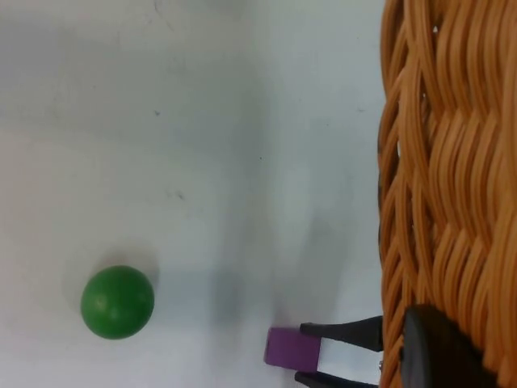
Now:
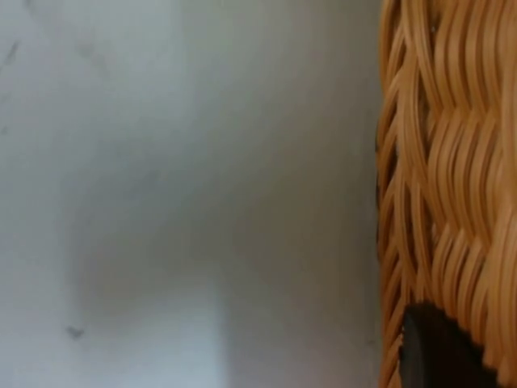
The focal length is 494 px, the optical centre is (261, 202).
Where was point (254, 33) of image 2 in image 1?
[217, 31]
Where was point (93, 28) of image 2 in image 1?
[169, 22]
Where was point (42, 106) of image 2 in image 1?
[154, 41]
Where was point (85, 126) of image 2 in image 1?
[164, 50]
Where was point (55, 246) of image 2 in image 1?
[154, 83]
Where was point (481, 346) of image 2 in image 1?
on the gripper
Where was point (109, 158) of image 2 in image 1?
[170, 61]
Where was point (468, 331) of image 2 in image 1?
on the gripper
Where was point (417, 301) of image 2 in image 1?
on the gripper
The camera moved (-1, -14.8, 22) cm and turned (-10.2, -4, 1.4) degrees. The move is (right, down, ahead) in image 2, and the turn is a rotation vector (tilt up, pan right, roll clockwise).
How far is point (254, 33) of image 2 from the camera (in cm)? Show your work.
Match in image 1: (217, 31)
Lens distortion: small
With the camera's turn undone = (217, 31) rotated by (10.2, 4, -1.4) degrees = (244, -73)
Parallax in y = -73 - 33 = -106 px
Pixels from centre = -73 - 202 = -275 px
Depth = (focal length * move down - pixels from centre * move ahead) / parallax = (494 * (-14.8) - (-275) * 22) / (-106) = (-7311.2 - (-6050)) / (-106) = -1261.2 / (-106) = 11.9 cm
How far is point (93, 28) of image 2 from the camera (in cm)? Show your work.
Match in image 1: (169, 22)
Lens distortion: small
With the camera's turn undone = (169, 22) rotated by (10.2, 4, -1.4) degrees = (192, -81)
Parallax in y = -81 - 28 = -109 px
Pixels from centre = -81 - 202 = -283 px
Depth = (focal length * move down - pixels from centre * move ahead) / parallax = (494 * (-14.8) - (-283) * 22) / (-109) = (-7311.2 - (-6226)) / (-109) = -1085.2 / (-109) = 10.0 cm
